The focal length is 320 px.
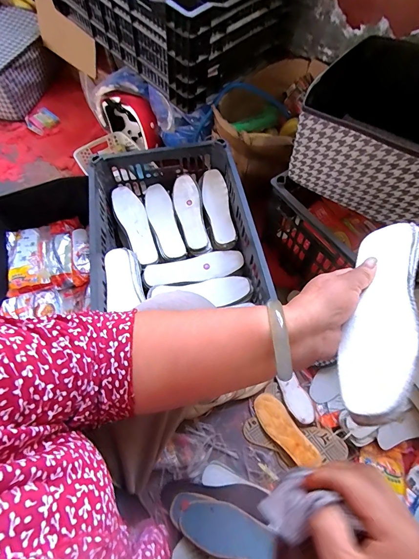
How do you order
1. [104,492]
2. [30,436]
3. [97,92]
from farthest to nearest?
[97,92]
[104,492]
[30,436]

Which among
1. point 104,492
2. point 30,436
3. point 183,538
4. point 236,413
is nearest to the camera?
point 30,436

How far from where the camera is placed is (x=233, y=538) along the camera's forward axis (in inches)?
24.46

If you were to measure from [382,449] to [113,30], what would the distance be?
1.222m

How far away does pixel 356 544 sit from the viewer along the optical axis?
213 mm

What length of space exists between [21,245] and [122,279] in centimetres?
44.9

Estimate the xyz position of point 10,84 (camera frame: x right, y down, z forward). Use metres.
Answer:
(-0.757, -0.739, 1.212)

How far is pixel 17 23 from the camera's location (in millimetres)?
1211

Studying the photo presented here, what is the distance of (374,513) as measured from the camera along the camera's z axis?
0.700 feet

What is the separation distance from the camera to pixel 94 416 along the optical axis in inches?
11.59

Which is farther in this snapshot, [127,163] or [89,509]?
[127,163]

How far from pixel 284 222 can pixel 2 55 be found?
1.236 metres

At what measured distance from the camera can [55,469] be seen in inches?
8.84

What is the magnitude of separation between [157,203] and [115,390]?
667 millimetres

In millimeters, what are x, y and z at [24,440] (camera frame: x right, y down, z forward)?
(-127, 110, 219)

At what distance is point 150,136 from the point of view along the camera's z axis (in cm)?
102.8

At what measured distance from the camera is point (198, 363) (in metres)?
0.287

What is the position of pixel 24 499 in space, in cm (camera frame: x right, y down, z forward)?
(-11.2, 13.4, 19.4)

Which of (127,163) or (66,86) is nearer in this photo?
(127,163)

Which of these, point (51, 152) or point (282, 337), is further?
point (51, 152)

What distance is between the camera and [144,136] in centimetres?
108.2

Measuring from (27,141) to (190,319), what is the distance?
1340 millimetres

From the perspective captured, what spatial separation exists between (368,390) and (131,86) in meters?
1.096
